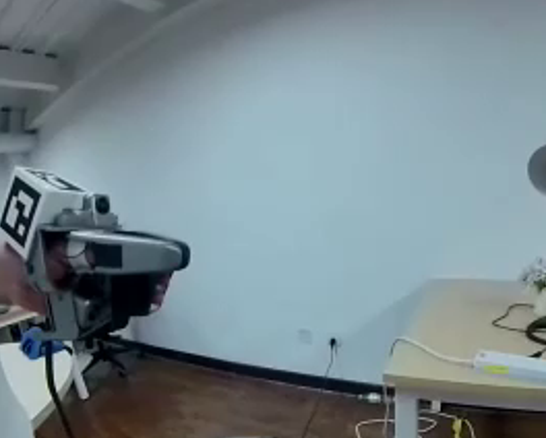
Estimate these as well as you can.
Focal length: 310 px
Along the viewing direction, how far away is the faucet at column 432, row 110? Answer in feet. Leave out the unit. no faucet in this image
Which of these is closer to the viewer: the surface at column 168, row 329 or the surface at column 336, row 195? surface at column 336, row 195
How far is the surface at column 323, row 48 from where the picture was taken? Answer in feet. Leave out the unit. 5.4
